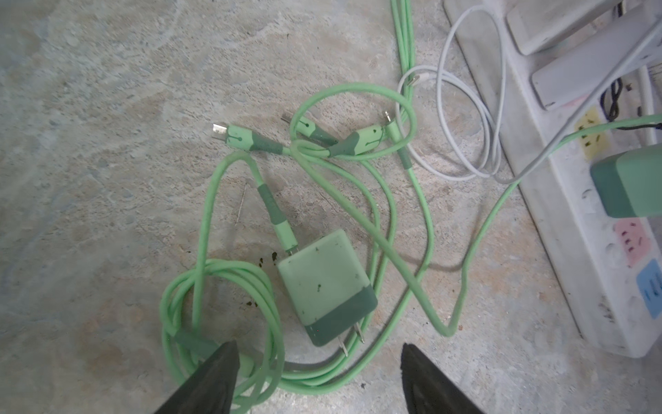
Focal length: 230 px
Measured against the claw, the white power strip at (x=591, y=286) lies right.
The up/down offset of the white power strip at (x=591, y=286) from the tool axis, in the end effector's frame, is 3.4 centimeters down.
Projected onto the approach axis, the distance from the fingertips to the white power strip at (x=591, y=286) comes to 7.3 centimeters.
